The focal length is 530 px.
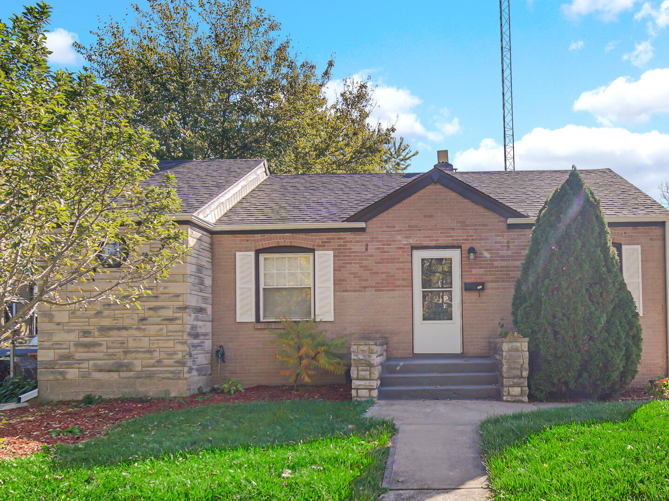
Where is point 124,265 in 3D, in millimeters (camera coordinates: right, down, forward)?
(-3446, 240, 8822)

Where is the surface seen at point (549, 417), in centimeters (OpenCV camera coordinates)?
(261, 203, 636)

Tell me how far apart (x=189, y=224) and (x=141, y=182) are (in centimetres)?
278

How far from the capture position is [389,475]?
16.0ft

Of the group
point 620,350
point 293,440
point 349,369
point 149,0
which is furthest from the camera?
point 149,0

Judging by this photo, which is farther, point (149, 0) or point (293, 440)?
point (149, 0)

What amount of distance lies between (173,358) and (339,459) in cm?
477

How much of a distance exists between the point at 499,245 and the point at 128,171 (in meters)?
6.60

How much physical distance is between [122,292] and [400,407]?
437cm

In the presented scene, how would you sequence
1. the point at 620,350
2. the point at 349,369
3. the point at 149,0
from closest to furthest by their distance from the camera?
1. the point at 620,350
2. the point at 349,369
3. the point at 149,0

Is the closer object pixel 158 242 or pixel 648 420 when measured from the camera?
pixel 648 420

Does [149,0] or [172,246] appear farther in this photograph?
[149,0]

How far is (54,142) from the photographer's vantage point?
6172 mm

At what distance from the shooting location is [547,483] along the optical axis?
165 inches

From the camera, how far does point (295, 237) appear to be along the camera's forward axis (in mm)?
10286

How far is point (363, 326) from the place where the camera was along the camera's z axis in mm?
10011

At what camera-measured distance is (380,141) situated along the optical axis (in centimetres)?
2526

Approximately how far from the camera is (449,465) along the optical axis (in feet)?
16.7

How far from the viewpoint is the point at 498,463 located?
4.80m

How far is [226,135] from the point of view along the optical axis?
20.7 metres

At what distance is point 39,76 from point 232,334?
5583mm

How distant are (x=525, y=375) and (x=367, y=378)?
2.44 m

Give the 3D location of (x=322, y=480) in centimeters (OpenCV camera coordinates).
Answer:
(-10, 197, 453)
